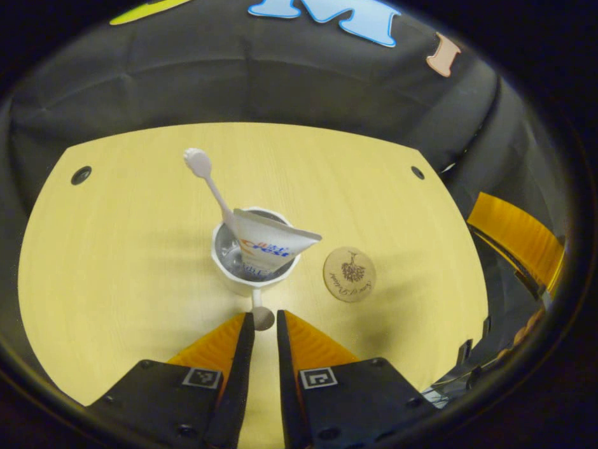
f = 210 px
The camera sees the point at (x=164, y=151) at a depth of 28.9cm.
The camera sees the point at (x=361, y=272) at a depth of 27.8cm.
The camera sees the point at (x=250, y=131) at a depth of 37.7cm.
The camera sees the point at (x=285, y=75) at a depth of 36.4cm.
